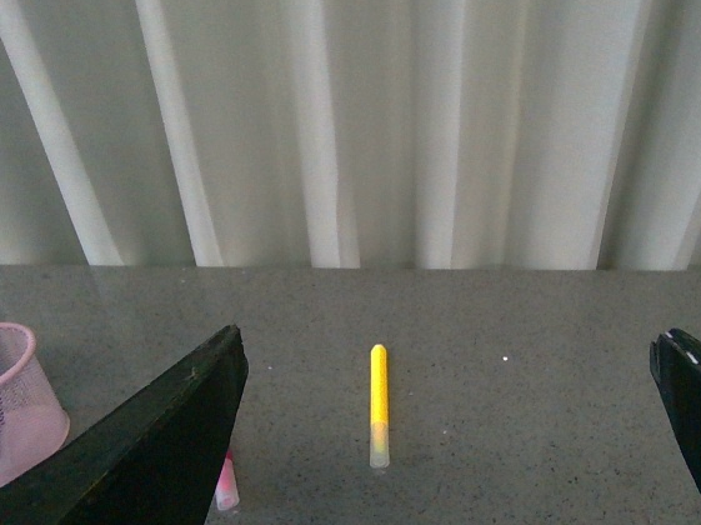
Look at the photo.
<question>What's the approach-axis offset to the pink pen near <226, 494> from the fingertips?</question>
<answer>Roughly 0.144 meters</answer>
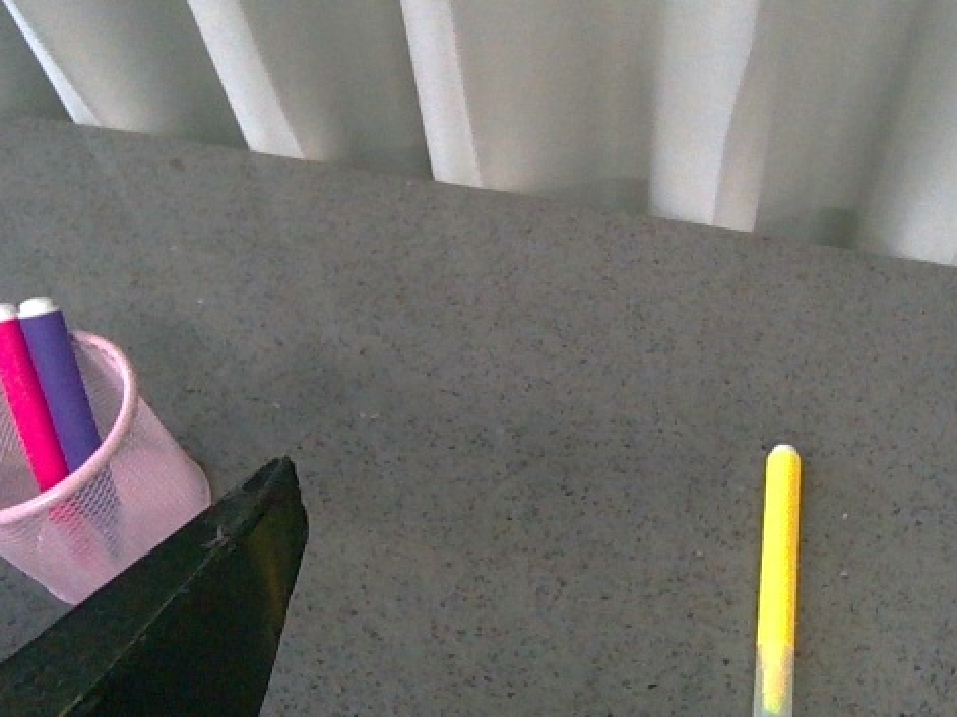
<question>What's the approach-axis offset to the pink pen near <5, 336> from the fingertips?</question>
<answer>Roughly 0.197 meters</answer>
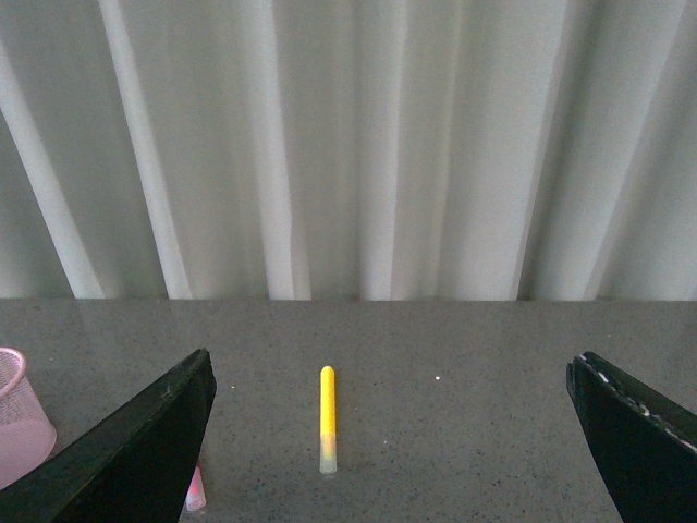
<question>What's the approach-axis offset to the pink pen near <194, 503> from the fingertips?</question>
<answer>Roughly 0.142 meters</answer>
